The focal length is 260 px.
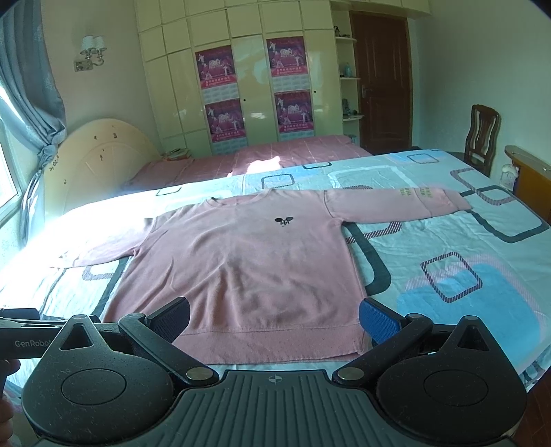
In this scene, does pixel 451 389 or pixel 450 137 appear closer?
pixel 451 389

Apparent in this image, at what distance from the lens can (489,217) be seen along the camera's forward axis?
494mm

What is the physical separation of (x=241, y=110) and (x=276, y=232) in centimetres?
242.0

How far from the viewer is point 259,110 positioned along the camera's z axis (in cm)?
255.8

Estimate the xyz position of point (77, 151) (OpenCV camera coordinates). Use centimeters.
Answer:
(-129.6, -56.8, 124.9)

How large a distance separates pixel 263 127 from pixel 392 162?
2.10 metres

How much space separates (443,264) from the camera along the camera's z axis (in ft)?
1.38

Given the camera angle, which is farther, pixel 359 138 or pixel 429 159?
pixel 359 138

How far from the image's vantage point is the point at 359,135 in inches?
123.81

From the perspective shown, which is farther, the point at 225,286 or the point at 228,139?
the point at 228,139

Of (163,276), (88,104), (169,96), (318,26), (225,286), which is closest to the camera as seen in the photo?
(225,286)

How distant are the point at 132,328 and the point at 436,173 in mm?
928

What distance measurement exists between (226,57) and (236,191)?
2245mm

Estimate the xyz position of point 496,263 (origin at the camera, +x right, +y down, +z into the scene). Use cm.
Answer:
(45.3, 5.3, 38.3)

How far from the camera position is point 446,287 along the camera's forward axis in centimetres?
37.7

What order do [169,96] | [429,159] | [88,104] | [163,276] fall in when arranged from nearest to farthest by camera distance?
[163,276], [429,159], [88,104], [169,96]

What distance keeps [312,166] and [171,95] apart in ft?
7.69

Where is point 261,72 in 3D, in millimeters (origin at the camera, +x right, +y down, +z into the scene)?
(-143, -1747, 2317)

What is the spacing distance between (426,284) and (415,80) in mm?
3662

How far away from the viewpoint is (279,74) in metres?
2.34

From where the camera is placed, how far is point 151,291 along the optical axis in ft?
1.54

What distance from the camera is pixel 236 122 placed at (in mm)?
2621

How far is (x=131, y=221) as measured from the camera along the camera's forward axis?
0.77 metres
